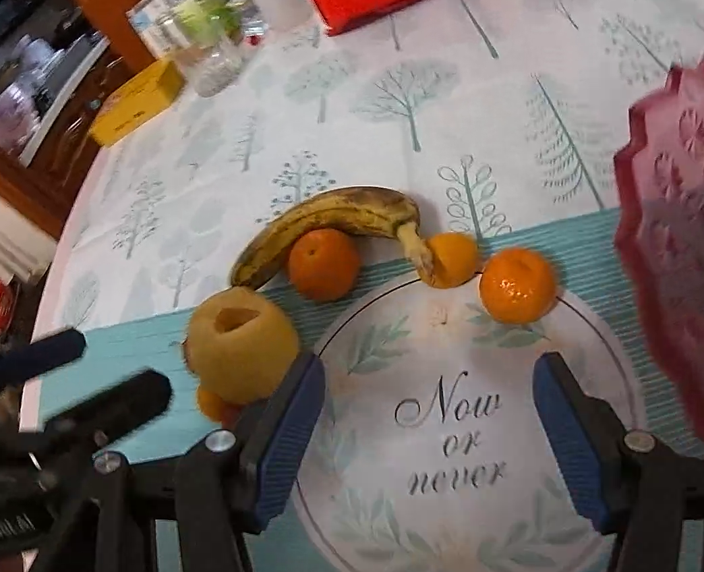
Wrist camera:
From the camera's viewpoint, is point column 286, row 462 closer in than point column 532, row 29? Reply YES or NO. YES.
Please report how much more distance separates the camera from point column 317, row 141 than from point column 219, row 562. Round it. ~12 inches.
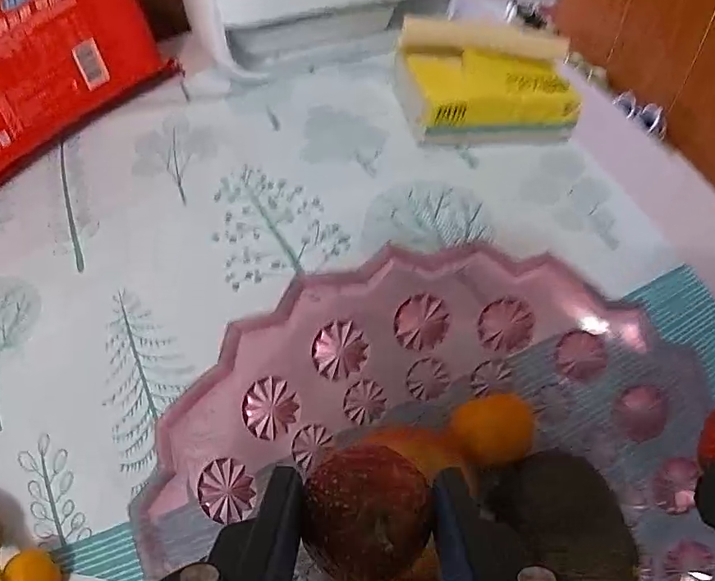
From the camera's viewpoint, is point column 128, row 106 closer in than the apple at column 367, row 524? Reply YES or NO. NO.
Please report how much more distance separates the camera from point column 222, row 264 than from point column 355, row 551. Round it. ~9 inches.
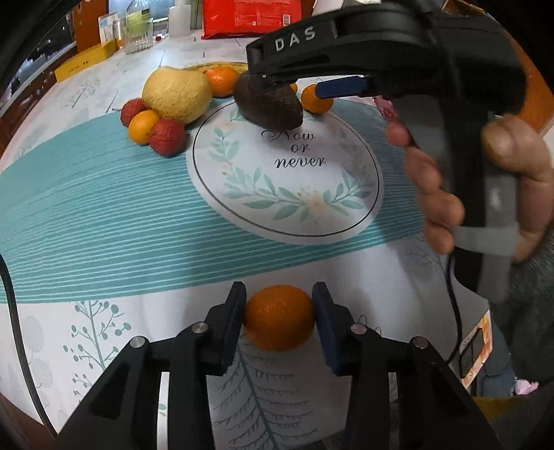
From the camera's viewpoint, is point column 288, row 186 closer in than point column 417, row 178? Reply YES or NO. NO.
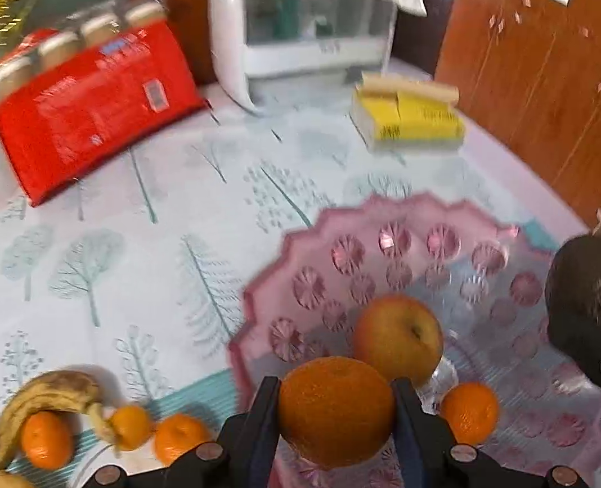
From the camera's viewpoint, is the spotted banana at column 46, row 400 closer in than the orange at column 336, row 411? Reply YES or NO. NO.
